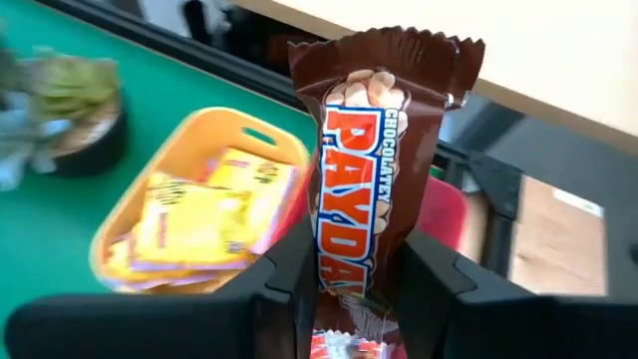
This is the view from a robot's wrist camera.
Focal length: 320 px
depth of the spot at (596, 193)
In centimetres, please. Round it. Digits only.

120

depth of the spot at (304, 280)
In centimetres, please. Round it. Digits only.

7

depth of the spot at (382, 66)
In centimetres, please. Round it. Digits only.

8

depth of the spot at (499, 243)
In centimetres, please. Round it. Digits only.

31

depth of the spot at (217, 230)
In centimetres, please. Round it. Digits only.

25

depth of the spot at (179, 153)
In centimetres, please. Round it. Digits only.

26

